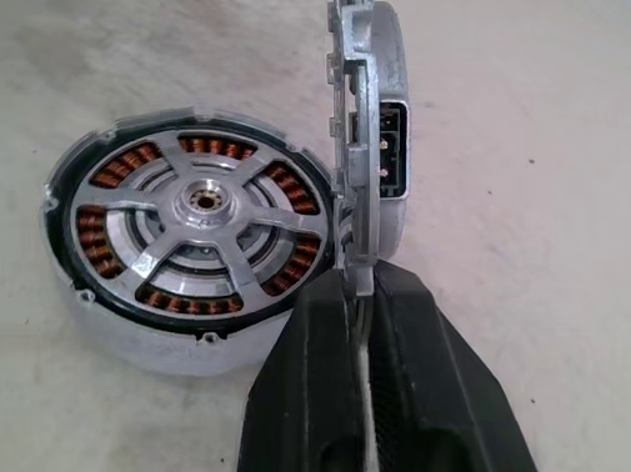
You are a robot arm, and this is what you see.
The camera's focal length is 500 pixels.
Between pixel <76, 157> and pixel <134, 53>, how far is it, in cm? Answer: 12
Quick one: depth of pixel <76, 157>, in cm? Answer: 17
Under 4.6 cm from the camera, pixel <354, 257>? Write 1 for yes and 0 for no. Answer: 0
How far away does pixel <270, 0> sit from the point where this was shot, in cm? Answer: 33
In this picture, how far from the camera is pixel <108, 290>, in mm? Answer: 143
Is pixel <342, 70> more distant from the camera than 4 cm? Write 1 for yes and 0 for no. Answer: 1
